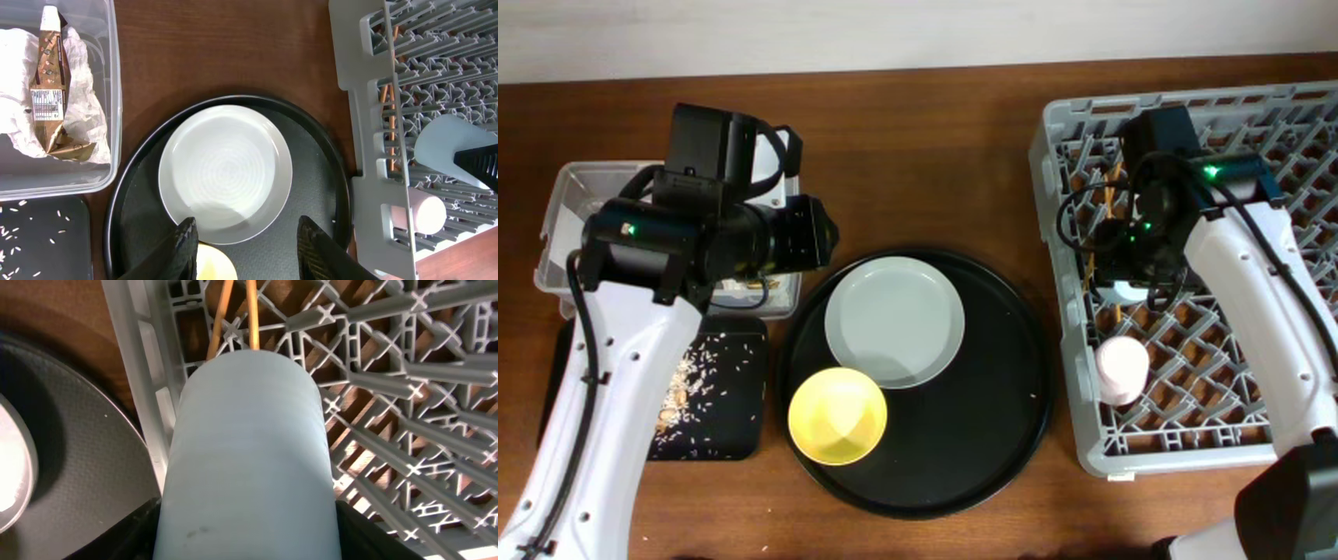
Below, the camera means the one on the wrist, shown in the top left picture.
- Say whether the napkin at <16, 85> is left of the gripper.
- yes
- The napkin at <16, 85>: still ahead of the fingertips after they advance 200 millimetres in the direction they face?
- no
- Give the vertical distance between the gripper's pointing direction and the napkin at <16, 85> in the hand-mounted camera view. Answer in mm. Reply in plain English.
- For the arm to point straight at the napkin at <16, 85>, its up/down shift in the gripper's own frame is 13 millimetres up.
